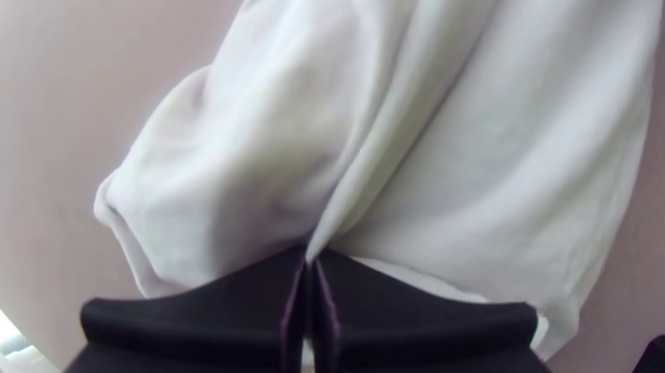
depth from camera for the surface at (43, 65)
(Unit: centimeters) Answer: roughly 12.3 centimeters
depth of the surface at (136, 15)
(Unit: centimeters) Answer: roughly 11.3 centimeters
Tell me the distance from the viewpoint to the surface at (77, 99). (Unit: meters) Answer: roughly 0.126 meters
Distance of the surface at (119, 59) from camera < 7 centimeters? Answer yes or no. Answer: no
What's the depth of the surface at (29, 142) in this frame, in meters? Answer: roughly 0.136 meters
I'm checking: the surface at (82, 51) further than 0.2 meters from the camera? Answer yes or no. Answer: no
